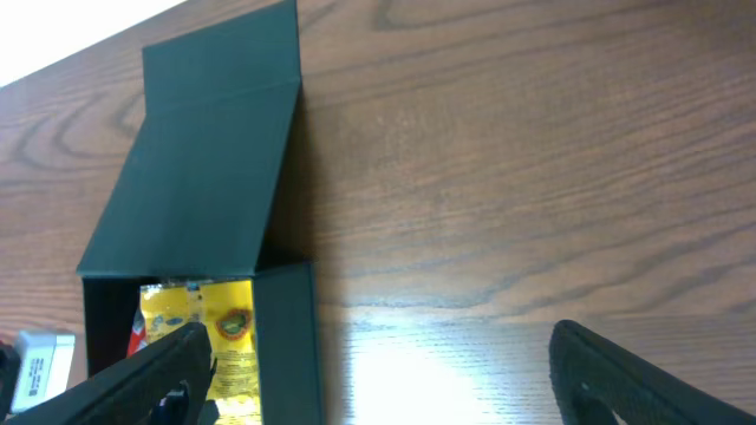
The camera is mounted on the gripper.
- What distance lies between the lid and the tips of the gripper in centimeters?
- I estimate 27.4 centimetres.
